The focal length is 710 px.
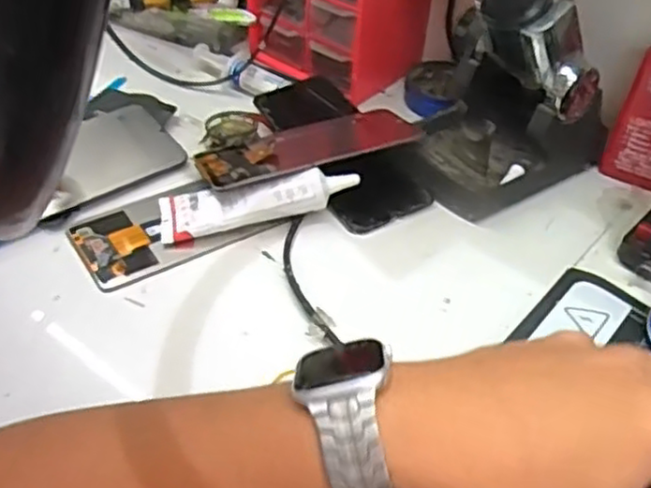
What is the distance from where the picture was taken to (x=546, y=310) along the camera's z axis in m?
0.452

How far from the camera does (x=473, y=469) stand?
256 millimetres

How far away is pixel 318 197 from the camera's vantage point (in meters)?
0.490

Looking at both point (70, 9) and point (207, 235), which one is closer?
point (70, 9)

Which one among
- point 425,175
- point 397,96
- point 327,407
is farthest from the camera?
point 397,96

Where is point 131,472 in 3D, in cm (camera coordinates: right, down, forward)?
(-7.5, 8.8, 26.4)

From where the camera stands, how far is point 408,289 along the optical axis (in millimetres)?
464

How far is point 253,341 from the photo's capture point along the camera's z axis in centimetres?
42.8

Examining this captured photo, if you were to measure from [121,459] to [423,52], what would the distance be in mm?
499

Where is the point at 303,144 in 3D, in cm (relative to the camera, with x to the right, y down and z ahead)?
(-1.7, -7.3, 54.5)

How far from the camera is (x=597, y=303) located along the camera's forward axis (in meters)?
0.451

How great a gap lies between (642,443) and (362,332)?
0.196 m

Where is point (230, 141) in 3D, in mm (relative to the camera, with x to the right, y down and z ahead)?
(-71, -75, 543)

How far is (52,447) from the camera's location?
0.924 ft

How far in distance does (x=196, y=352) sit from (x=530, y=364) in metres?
0.212

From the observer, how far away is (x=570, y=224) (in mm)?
514

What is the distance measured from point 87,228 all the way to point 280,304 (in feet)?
0.497

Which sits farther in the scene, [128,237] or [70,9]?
[128,237]

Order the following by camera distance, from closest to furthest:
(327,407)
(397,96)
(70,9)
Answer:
1. (70,9)
2. (327,407)
3. (397,96)

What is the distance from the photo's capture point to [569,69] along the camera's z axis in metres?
0.482

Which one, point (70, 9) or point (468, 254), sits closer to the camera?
point (70, 9)

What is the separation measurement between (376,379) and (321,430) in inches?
1.10
